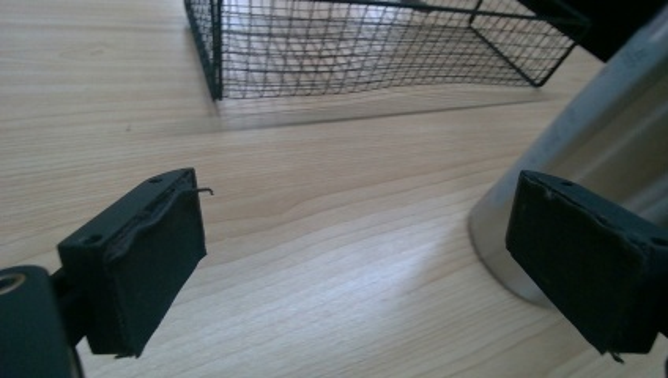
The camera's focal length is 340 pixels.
measured depth of the spot at (407, 238) (cm): 23.1
measured depth of the spot at (599, 181) (cm): 16.1
viewer distance to the spot at (205, 106) (cm): 26.9
nearer item, the spot at (262, 218) vs the spot at (30, 70): spot at (262, 218)
